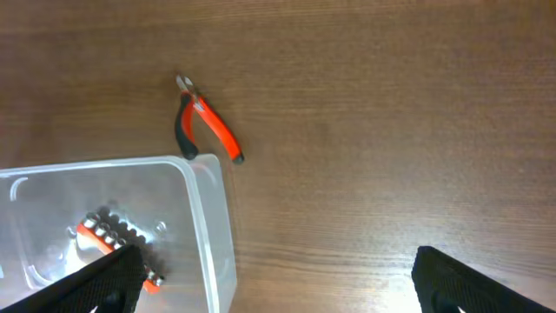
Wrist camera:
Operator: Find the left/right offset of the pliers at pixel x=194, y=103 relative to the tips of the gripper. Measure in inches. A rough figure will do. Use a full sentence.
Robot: The lateral move that lines the hand up with the pliers at pixel x=194, y=103 is 3 in to the left.
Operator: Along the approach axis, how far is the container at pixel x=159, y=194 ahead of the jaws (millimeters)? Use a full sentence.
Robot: In the gripper's forward direction, the gap from the tips to the container at pixel x=159, y=194 measures 207 mm.
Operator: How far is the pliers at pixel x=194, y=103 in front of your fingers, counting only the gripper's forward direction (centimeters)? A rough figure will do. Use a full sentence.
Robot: The forward offset of the pliers at pixel x=194, y=103 from the gripper's fingertips along the approach axis is 22 cm.
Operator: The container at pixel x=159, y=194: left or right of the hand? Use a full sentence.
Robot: From the hand's current position, the container at pixel x=159, y=194 is to the left.
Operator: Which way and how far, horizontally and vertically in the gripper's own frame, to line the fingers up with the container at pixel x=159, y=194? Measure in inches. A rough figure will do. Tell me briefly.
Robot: It's 5 in to the left and 4 in down.
